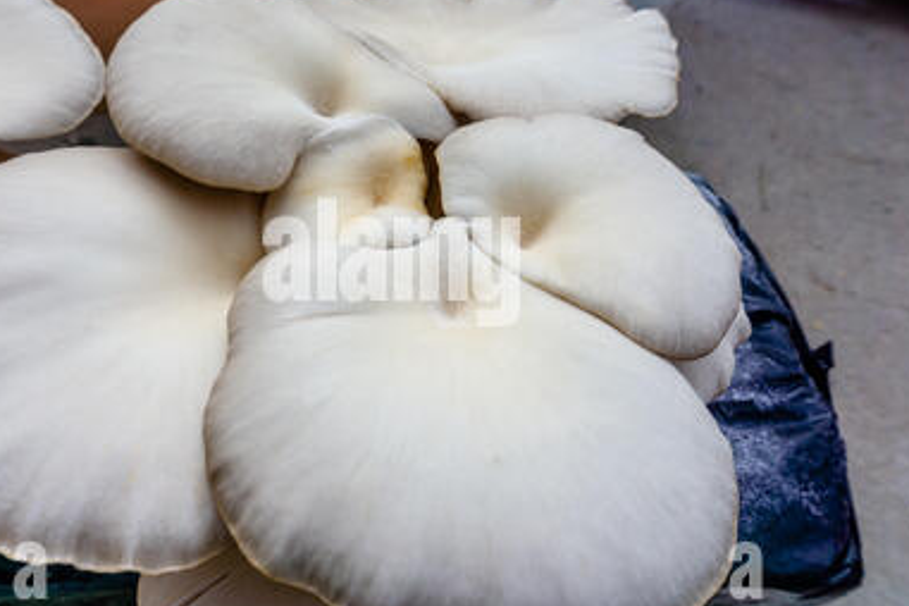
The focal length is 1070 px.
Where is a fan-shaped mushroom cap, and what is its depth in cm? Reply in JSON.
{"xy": [468, 456], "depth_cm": 22.8}
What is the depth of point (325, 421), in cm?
23.2
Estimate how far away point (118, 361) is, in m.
0.25
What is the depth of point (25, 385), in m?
0.25
